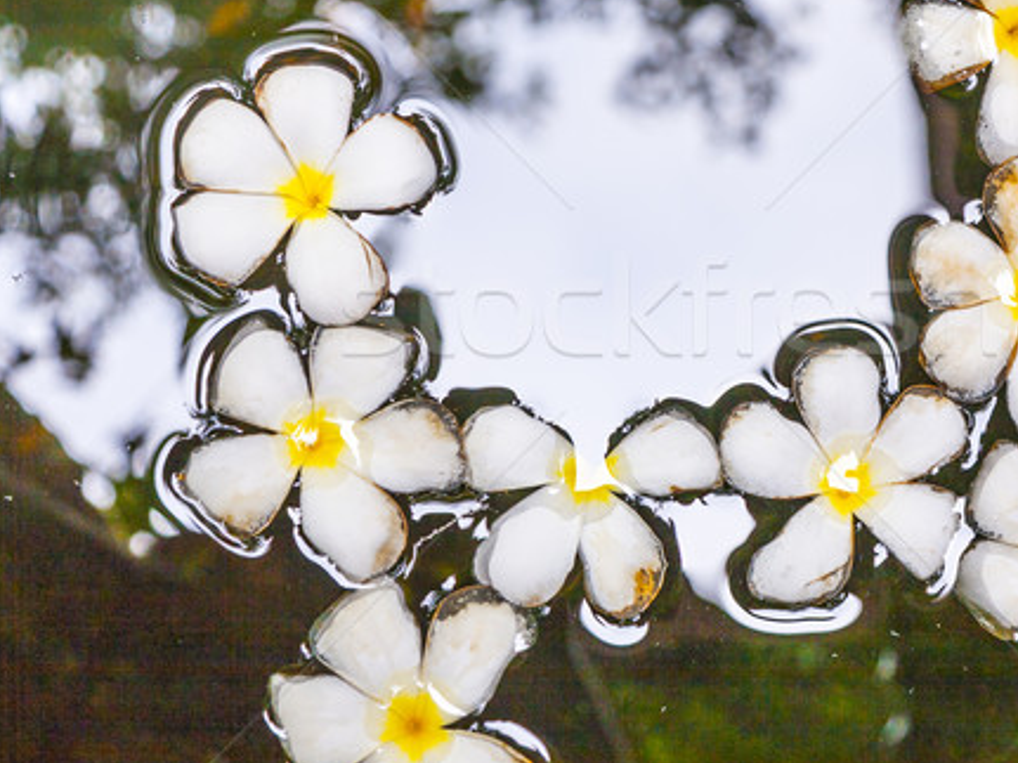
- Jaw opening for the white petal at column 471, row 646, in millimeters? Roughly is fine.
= 25
